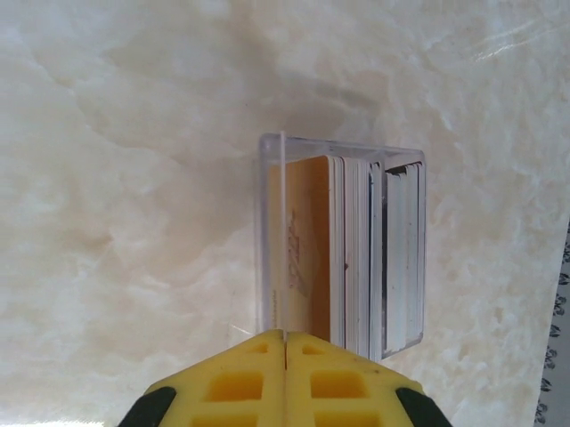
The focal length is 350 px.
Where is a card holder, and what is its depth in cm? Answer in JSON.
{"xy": [341, 206], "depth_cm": 14.3}
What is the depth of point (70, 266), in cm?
15.6
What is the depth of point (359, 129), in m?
0.220
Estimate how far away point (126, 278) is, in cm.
16.6
